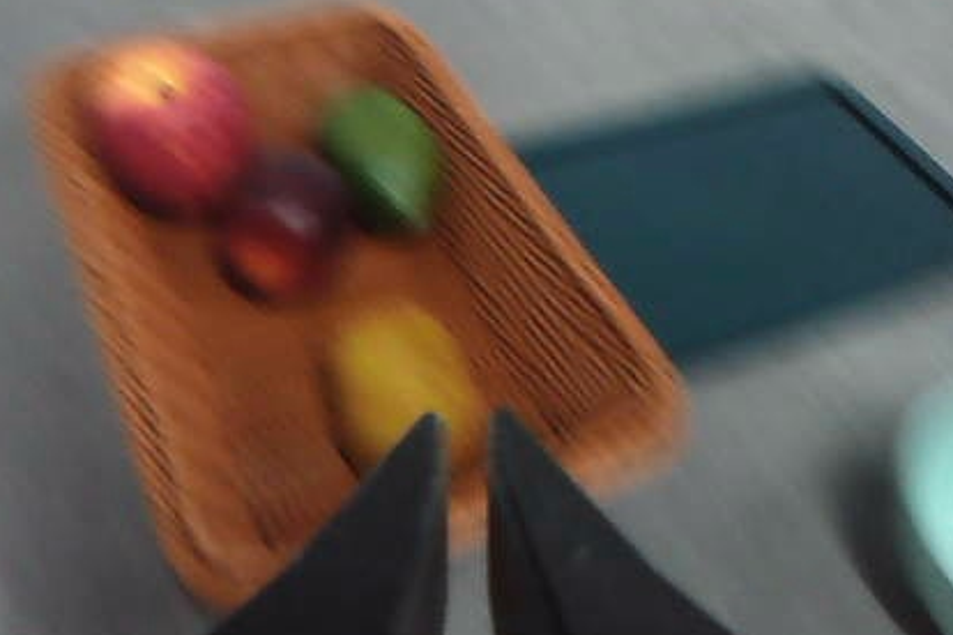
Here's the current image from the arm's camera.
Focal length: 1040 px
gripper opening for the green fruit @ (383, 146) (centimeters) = 5
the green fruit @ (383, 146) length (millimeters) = 72
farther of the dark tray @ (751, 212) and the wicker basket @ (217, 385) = dark tray
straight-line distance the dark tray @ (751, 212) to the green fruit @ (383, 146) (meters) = 0.21
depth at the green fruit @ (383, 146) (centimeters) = 49
